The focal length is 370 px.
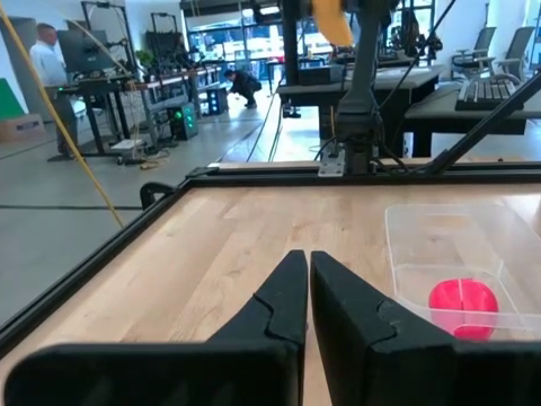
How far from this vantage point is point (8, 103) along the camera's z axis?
229.67 inches

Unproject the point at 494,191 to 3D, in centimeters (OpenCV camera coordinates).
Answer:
(40.1, -2.1, 64.2)

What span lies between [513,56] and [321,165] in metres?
4.62

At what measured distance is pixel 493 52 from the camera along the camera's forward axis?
14.399 feet

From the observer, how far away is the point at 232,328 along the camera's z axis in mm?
63

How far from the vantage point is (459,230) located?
528 millimetres

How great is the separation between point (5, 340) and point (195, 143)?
4429 millimetres

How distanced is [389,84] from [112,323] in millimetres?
958

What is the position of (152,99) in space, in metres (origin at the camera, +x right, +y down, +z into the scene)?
(-1.516, -1.328, 4.726)

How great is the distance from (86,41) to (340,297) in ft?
14.91

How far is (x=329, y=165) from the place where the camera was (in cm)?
77.9

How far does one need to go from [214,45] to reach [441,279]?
17.158ft

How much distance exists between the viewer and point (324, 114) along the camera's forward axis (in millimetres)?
1186

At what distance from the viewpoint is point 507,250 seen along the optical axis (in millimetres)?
462

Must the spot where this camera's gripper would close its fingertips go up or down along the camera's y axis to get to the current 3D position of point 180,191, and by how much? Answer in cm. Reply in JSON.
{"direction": "up", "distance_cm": 4.5}

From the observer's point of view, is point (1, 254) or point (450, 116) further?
point (1, 254)

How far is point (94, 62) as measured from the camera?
389.8cm

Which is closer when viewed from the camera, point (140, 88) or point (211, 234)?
point (211, 234)

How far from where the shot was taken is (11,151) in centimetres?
538.9

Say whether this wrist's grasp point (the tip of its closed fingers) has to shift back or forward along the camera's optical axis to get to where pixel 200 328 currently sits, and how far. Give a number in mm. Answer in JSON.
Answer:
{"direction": "forward", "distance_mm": 279}

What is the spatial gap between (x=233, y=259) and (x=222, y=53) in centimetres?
508.6

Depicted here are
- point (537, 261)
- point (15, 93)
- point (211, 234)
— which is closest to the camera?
point (537, 261)

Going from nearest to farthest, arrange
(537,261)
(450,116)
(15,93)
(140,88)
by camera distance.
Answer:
(537,261) → (450,116) → (140,88) → (15,93)

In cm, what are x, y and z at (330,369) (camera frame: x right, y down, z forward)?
(1.4, 3.8, 8.3)

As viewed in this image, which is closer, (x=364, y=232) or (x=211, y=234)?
(x=364, y=232)

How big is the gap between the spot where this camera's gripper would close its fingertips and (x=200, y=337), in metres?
0.30

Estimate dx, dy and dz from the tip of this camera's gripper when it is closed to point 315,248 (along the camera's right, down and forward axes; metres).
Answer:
(0.051, 0.045, 0.410)
